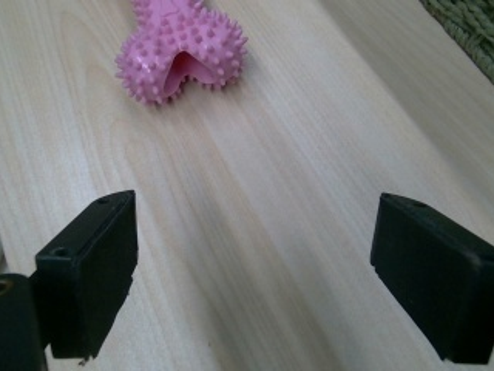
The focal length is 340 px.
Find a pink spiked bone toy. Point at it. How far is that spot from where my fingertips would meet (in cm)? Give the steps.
Where the fingertips would meet: at (248, 204), depth ≈ 11.2 cm
Pink spiked bone toy: at (187, 42), depth ≈ 14.2 cm
Forward = object depth - fingertip depth = 14.2 - 11.2 = 3.0 cm
Right of the fingertips ≈ -2.3 cm
Down from the fingertips ≈ -6.7 cm
Distance = √(forward² + right² + down²) = √(3.0² + (-2.3)² + (-6.7)²) = 7.7 cm
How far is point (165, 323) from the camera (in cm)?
13.5
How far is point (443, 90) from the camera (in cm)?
15.4
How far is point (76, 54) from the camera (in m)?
0.180
